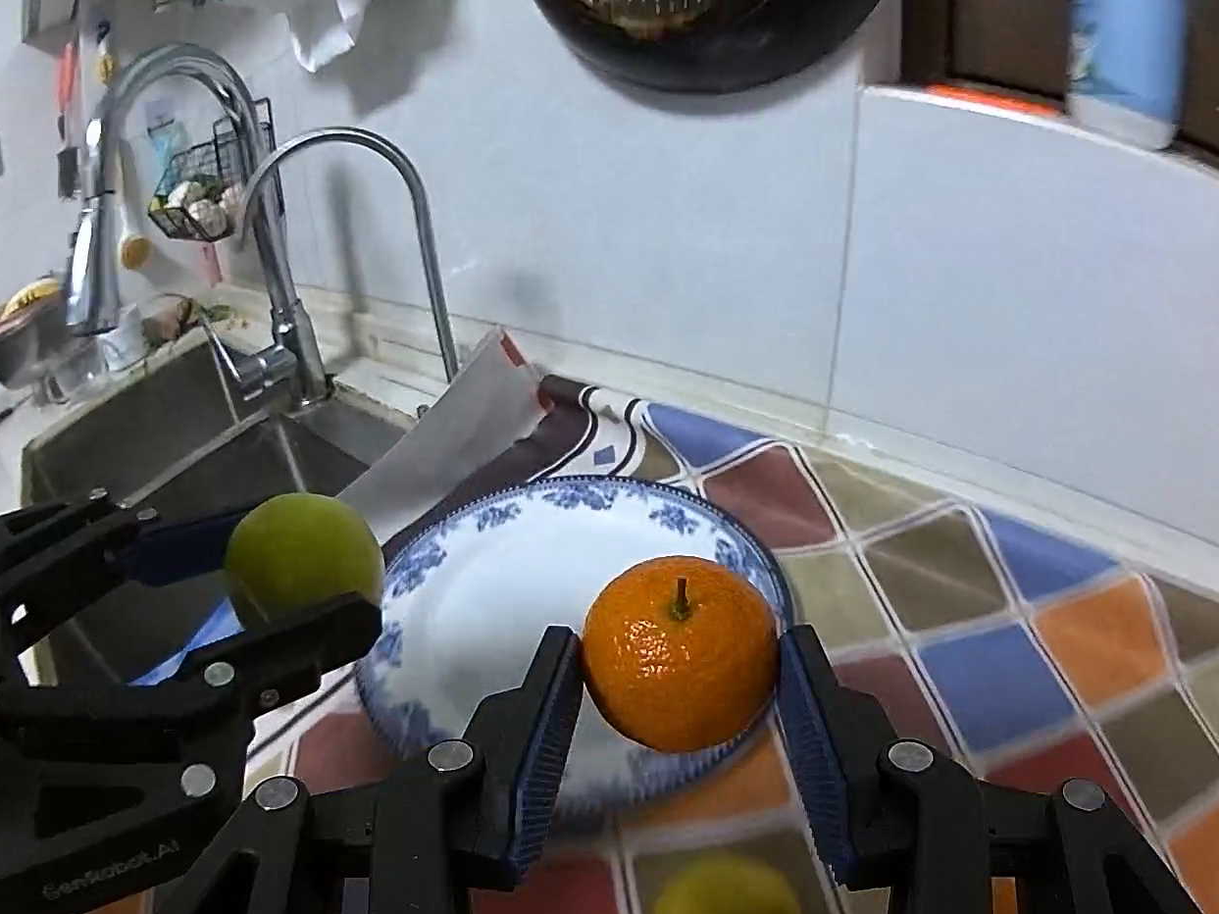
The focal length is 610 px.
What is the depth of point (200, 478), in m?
0.441
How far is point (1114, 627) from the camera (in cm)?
25.9
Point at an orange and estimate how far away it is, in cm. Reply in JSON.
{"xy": [678, 637], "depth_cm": 10.3}
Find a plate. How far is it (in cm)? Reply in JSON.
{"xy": [525, 558], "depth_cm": 33.1}
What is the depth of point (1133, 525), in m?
0.269
